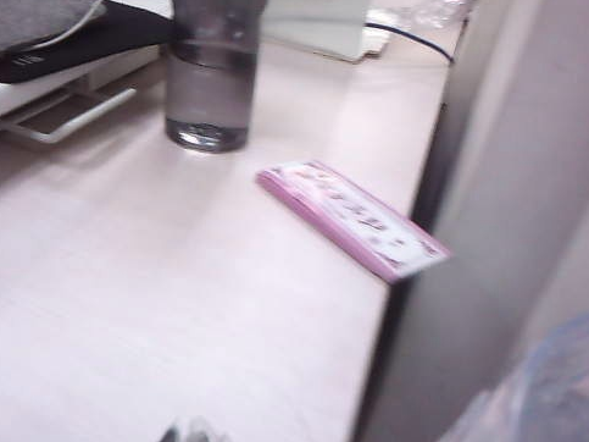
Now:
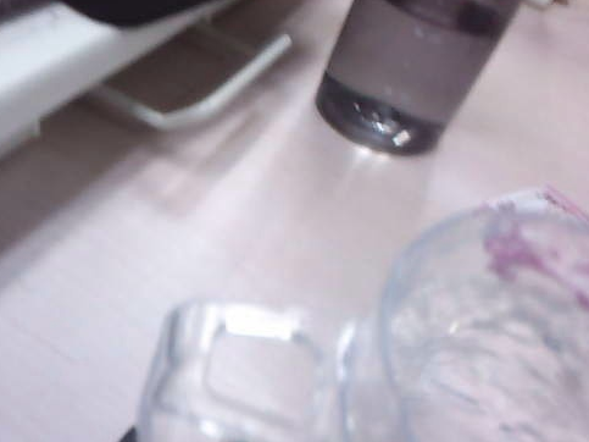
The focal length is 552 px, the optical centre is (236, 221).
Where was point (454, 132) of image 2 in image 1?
[260, 138]
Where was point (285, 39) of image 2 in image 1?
[131, 90]
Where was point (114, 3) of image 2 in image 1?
[10, 72]
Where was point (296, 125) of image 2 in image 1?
[149, 142]
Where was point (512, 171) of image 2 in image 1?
[295, 154]
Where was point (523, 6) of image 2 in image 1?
[338, 63]
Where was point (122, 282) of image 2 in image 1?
[26, 220]
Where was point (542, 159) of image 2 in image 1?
[319, 147]
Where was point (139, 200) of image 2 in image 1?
[39, 184]
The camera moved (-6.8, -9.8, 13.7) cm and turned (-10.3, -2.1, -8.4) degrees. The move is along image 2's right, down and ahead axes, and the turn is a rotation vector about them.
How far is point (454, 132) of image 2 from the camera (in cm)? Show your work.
In image 1: (260, 138)
Lens distortion: small
Corrected for the turn = (260, 138) rotated by (10.3, 2.1, 8.4) degrees = (302, 39)
Parallax in x = 302 - 454 = -152 px
Pixels from centre = 302 - 236 = 66 px
Depth = (focal length × move right - pixels from centre × move ahead) / parallax = (552 × (-6.8) - 66 × 13.7) / (-152) = (-3753.6 - 904.2) / (-152) = -4657.8 / (-152) = 30.6 cm
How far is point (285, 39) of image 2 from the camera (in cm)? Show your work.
In image 1: (131, 90)
Lens distortion: small
Corrected for the turn = (131, 90) rotated by (10.3, 2.1, 8.4) degrees = (175, -33)
Parallax in x = 175 - 285 = -110 px
Pixels from centre = 175 - 236 = -61 px
Depth = (focal length × move right - pixels from centre × move ahead) / parallax = (552 × (-6.8) - (-61) × 13.7) / (-110) = (-3753.6 - (-835.7)) / (-110) = -2917.9 / (-110) = 26.5 cm
